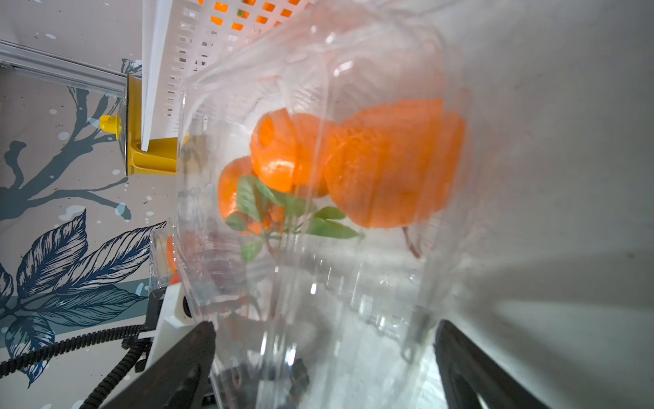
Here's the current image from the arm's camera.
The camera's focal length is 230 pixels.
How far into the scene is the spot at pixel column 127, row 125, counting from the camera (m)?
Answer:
About 0.37 metres
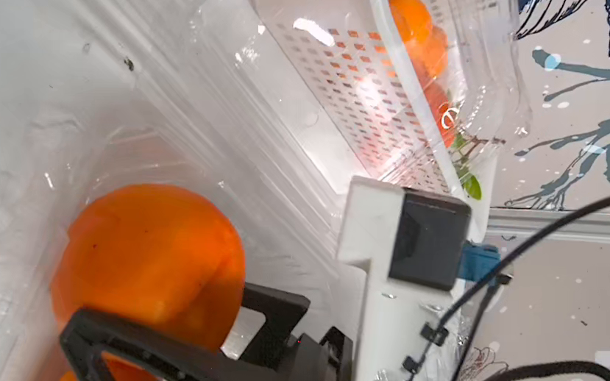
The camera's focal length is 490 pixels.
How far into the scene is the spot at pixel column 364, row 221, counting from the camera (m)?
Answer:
About 0.18 metres
